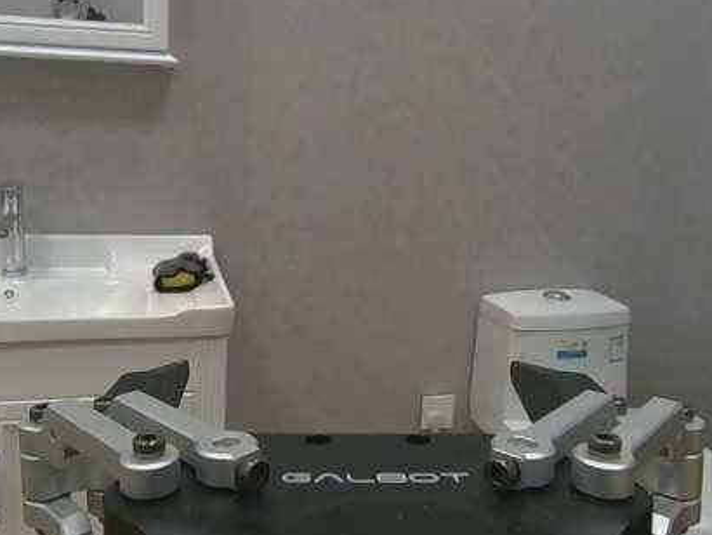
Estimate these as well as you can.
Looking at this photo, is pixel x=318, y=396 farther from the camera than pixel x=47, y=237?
Yes.
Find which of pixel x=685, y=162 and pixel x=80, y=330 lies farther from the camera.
Pixel x=685, y=162.
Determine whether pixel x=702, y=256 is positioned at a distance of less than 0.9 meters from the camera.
No.
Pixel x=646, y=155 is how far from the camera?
1.79 meters.
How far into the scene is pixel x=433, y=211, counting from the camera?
1.65 meters.
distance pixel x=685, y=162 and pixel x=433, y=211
0.72 meters.
